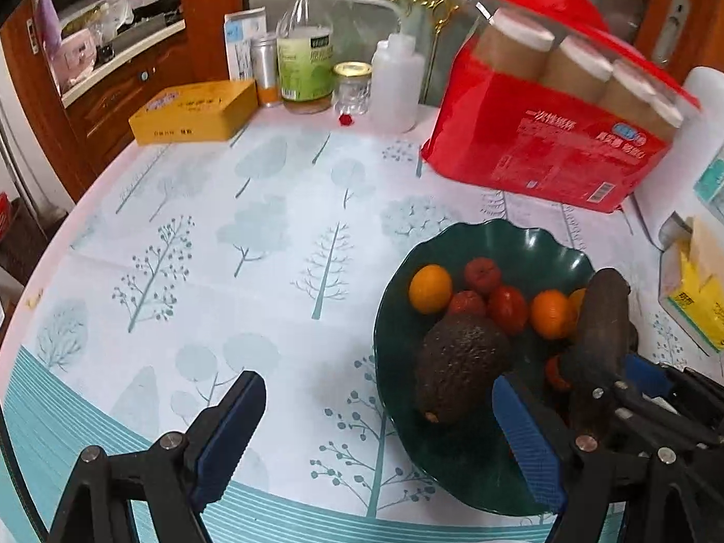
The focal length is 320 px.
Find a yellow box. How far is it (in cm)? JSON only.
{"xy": [205, 111], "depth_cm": 30.9}
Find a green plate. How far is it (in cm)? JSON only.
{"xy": [467, 457], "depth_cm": 18.4}
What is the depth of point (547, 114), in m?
0.223
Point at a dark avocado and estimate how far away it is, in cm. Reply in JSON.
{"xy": [464, 352], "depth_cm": 16.8}
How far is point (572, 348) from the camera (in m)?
0.152
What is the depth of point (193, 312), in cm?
22.8
